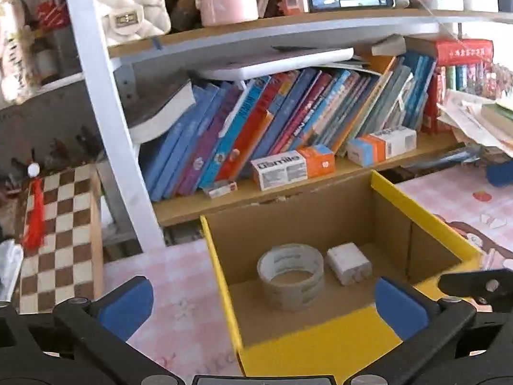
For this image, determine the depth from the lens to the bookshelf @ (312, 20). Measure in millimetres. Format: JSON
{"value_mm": 524}
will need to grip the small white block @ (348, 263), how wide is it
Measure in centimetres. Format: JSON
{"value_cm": 4.7}
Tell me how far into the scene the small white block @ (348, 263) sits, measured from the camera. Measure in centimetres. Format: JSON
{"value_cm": 44.3}
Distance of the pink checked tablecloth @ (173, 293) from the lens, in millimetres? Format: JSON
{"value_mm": 478}
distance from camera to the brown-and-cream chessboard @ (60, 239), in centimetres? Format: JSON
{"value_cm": 45.9}
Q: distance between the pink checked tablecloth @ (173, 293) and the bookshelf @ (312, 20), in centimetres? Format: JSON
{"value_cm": 46.6}
